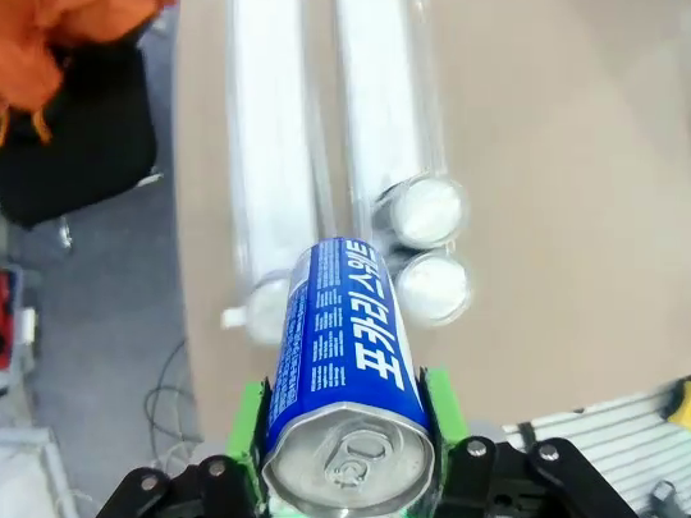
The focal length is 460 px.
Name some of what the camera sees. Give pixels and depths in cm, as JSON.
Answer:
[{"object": "dispenser", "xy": [271, 133], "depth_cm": 46.5}]

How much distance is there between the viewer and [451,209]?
0.334 m

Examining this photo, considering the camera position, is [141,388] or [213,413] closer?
[213,413]

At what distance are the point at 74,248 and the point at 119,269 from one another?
18.5 centimetres

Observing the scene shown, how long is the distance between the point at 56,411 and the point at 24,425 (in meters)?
0.177

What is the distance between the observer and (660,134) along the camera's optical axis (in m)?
0.507

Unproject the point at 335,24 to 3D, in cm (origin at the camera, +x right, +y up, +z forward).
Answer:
(-1.0, 26.0, 46.9)

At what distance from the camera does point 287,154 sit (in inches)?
18.34

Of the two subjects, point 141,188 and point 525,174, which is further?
point 141,188

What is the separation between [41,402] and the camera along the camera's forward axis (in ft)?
4.392

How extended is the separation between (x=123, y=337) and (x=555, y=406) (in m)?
1.302

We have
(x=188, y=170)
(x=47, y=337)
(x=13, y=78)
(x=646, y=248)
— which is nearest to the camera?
(x=188, y=170)

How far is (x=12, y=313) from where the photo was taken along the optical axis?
1174 mm

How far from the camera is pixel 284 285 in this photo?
0.330 meters

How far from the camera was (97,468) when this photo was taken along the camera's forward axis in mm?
1350

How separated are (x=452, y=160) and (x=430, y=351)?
8.16 inches

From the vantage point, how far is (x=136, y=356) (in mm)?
1365

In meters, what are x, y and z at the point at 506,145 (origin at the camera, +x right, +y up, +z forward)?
(0.181, 0.129, 0.489)
